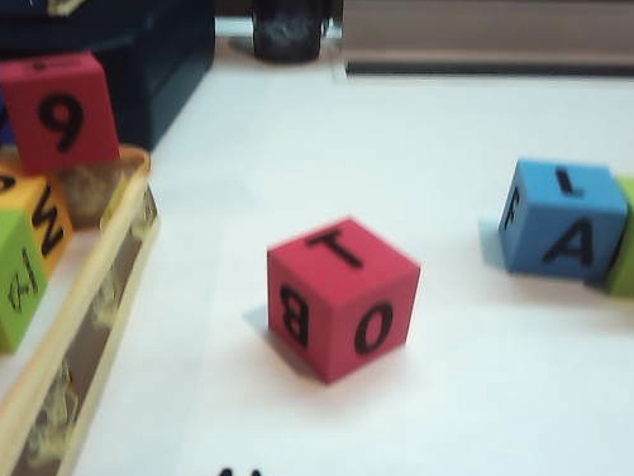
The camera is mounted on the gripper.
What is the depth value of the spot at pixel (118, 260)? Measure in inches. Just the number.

11.4

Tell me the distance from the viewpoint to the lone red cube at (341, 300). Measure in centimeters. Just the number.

23.8

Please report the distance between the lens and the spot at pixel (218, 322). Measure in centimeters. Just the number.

29.7

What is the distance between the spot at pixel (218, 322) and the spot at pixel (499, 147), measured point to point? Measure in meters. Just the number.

0.295

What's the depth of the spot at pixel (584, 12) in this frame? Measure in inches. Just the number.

26.1

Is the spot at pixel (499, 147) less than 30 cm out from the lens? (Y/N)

N

